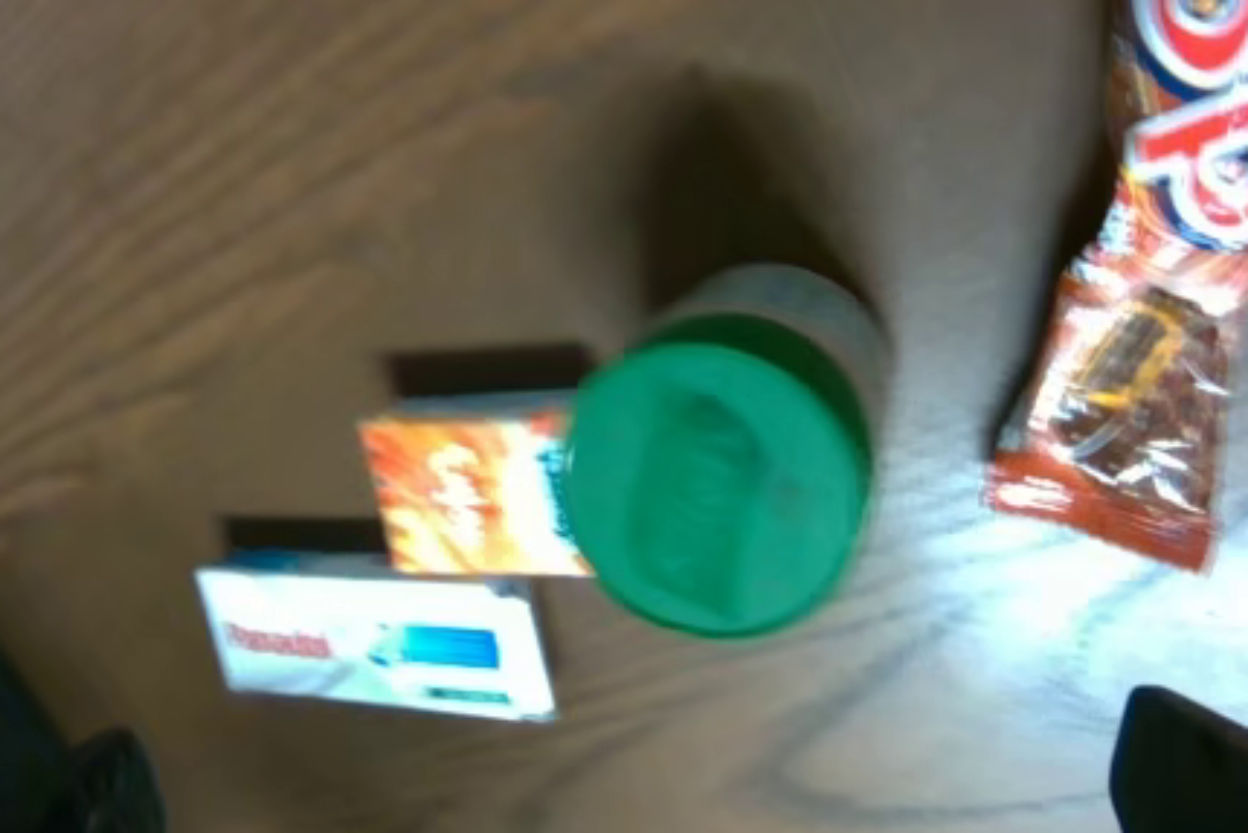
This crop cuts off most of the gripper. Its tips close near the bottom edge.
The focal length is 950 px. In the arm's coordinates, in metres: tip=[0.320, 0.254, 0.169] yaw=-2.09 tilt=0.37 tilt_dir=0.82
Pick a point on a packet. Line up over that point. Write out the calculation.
Packet: pixel (1110, 442)
Spot straight below the gripper: (797, 468)
Offset right in the image ≈ 0.062 m
Offset up in the image ≈ -0.007 m (as if seen from straight overhead; perspective puts the point's pixel above the landing spot)
Image right, in the arm's axes = (cos(yaw), sin(yaw)) = (cos(-2.09), sin(-2.09)) = (-0.496, -0.868)
Image up, in the arm's axes = (-sin(yaw), cos(yaw)) = (0.868, -0.496)
Move = offset right × image right + offset up × image up = 0.062 × (-0.496, -0.868) + (-0.007) × (0.868, -0.496) = (-0.037, -0.050) m
Target = tip + move = (0.320, 0.254) + (-0.037, -0.050) = (0.283, 0.204) m
Length of the move = √((-0.037)² + (-0.050)²) = 0.062 m
Lined up to begin with (within 0.02 m)? 0.062 ≥ 0.02, so no
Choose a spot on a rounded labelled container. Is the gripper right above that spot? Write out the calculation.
Rounded labelled container: pixel (729, 419)
Spot straight below the gripper: (797, 468)
Offset right in the image ≈ -0.014 m
Offset up in the image ≈ 0.008 m
Image right, in the arm's axes = (cos(yaw), sin(yaw)) = (cos(-2.09), sin(-2.09)) = (-0.496, -0.868)
Image up, in the arm's axes = (-sin(yaw), cos(yaw)) = (0.868, -0.496)
Move = offset right × image right + offset up × image up = -0.014 × (-0.496, -0.868) + 0.008 × (0.868, -0.496) = (0.014, 0.008) m
Target = tip + move = (0.320, 0.254) + (0.014, 0.008) = (0.334, 0.262) m
Length of the move = √(0.014² + 0.008²) = 0.016 m
Lined up (within 0.02 m)? 0.016 < 0.02, so yes
